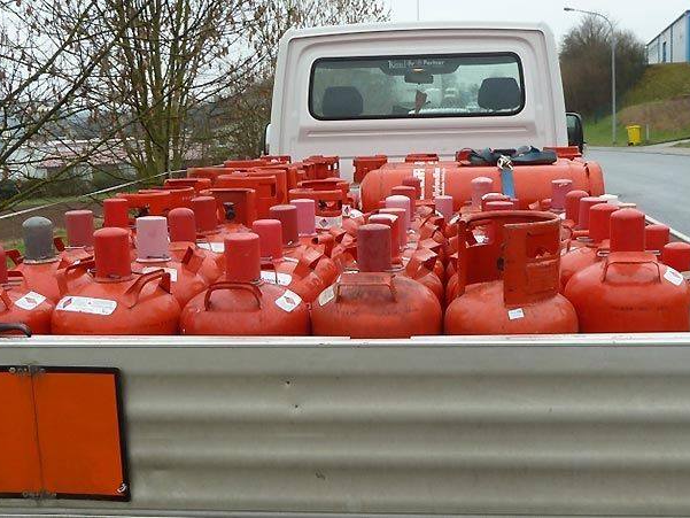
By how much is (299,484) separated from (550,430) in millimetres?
508

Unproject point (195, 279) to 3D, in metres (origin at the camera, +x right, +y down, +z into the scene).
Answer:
(-0.38, 0.05, 2.08)

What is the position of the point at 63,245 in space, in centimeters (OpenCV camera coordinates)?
(-91, -4, 263)

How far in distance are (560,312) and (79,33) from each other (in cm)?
538

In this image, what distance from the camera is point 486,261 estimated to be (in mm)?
1944

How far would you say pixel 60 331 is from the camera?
184 centimetres

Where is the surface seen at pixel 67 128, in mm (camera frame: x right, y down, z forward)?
(-2472, -1165, 7226)

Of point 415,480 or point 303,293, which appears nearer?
point 415,480

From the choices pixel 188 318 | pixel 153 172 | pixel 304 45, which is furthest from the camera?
pixel 153 172

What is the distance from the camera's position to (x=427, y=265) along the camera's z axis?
2160 millimetres

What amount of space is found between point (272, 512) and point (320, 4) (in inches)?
708

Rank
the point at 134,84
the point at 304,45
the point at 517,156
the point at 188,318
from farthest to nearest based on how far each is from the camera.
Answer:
the point at 134,84
the point at 304,45
the point at 517,156
the point at 188,318

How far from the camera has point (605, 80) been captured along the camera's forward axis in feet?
201

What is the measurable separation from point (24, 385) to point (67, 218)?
0.92m

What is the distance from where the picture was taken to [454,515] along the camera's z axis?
1.60 metres

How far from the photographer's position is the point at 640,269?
179cm

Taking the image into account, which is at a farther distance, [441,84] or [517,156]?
[441,84]

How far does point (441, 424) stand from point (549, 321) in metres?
0.34

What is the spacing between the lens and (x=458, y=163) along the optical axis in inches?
168

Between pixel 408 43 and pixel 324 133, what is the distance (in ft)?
2.82

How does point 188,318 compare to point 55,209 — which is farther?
point 55,209

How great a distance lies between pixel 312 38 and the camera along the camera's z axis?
5.73 m

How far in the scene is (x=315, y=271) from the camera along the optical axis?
2.18 meters
